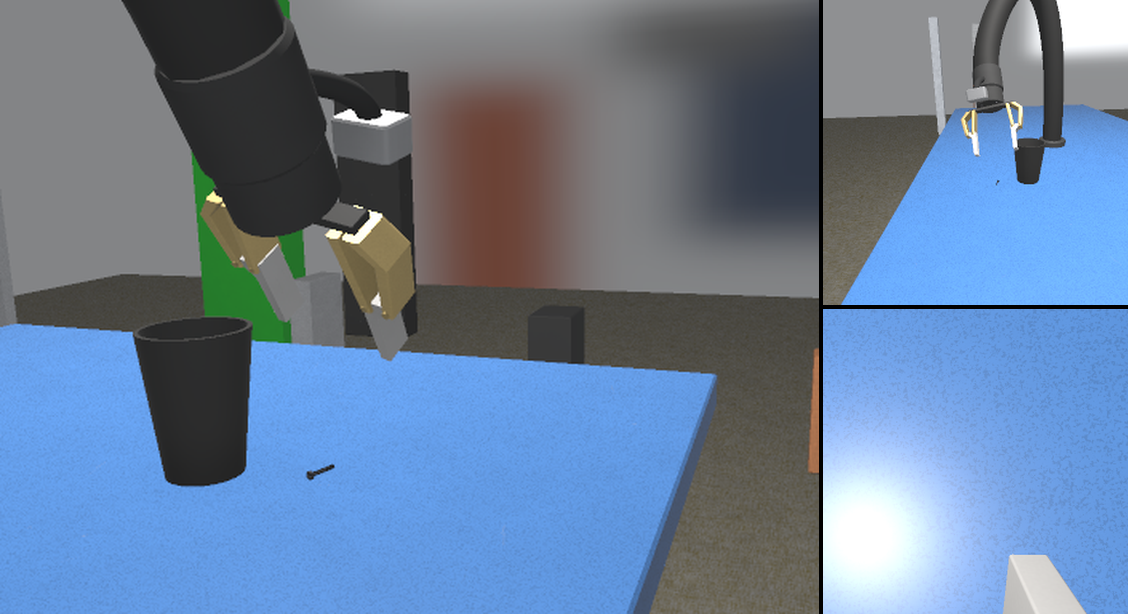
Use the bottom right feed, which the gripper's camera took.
the spot at pixel (1086, 568) depth value ... 194 mm
the spot at pixel (903, 343) depth estimate ... 220 mm
measured depth of the spot at pixel (996, 451) ... 206 mm
the spot at pixel (1092, 401) depth (from camera) ... 211 mm
straight-line distance the spot at pixel (1092, 401) to the spot at pixel (996, 451) ... 39 mm
3D distance between the spot at pixel (903, 343) and the spot at pixel (1086, 568) ... 108 mm
the spot at pixel (996, 567) depth from viewpoint ... 195 mm
